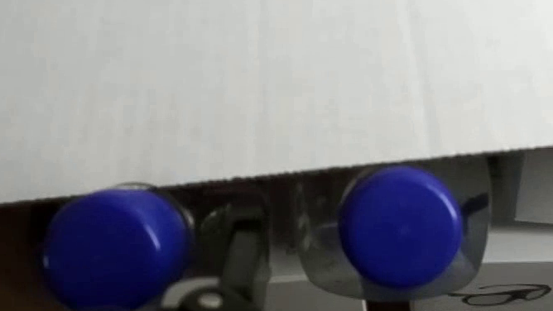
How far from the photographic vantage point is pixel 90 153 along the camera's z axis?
0.174 meters

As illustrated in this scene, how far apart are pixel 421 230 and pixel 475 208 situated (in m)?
0.050

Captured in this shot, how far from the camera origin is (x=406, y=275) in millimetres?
139

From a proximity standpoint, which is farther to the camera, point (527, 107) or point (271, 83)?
point (271, 83)

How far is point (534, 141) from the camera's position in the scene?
5.78 inches

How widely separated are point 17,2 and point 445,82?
148 millimetres

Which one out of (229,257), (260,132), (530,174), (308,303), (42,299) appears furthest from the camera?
(308,303)

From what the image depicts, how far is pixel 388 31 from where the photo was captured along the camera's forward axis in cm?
17.6

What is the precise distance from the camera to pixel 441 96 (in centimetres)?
16.0

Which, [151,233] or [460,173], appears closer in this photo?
[151,233]

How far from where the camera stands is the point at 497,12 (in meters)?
0.172

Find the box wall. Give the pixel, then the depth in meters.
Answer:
(282, 34), 0.184 meters

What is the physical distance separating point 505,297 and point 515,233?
4.6 centimetres

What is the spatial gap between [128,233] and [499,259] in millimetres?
216

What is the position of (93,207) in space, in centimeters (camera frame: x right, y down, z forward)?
(-4.2, 1.2, 14.4)

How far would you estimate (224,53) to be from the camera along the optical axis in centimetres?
18.4

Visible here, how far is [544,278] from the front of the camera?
306 mm

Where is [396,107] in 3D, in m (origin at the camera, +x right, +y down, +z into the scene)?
(0.032, -0.013, 0.161)
